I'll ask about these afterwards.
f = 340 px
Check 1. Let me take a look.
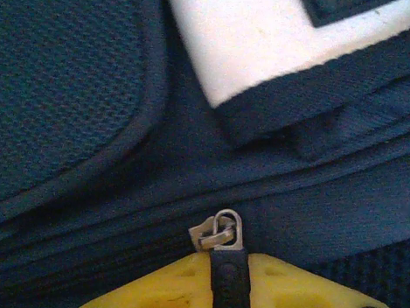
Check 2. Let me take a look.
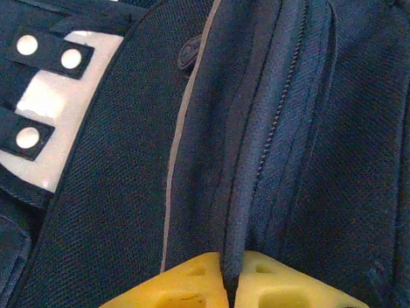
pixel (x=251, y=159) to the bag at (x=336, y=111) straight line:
4.0cm
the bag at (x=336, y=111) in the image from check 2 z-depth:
10.2cm
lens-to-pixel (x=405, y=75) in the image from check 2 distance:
9.1cm
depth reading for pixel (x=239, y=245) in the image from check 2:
7.6cm
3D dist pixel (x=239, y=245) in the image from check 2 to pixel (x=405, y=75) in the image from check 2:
6.6cm
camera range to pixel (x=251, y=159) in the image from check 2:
8.0cm
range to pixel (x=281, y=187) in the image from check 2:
9.4cm
